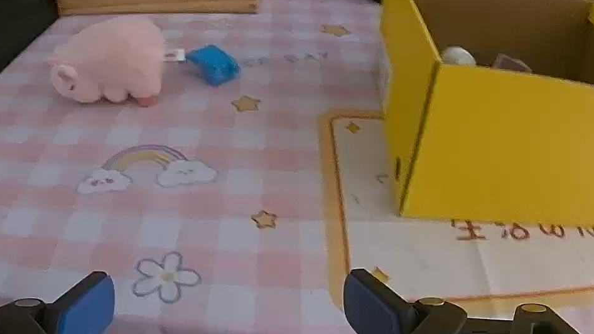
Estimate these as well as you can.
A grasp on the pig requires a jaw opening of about 0.073 m.
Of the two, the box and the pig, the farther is the pig.
